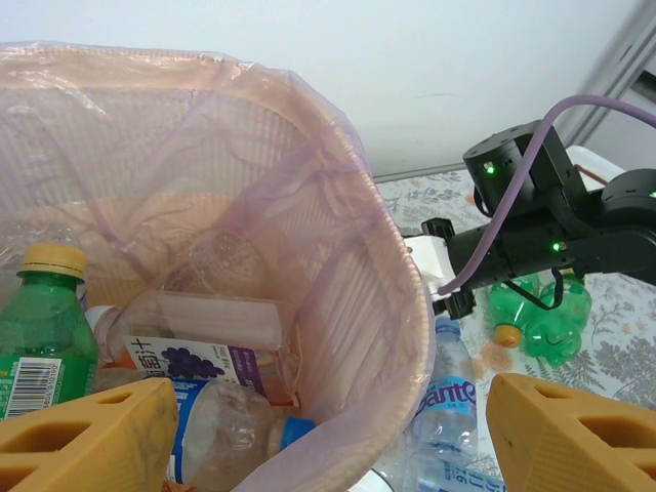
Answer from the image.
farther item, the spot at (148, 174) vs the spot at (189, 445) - the spot at (148, 174)
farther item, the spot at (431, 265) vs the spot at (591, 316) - the spot at (591, 316)
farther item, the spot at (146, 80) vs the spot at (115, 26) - the spot at (115, 26)
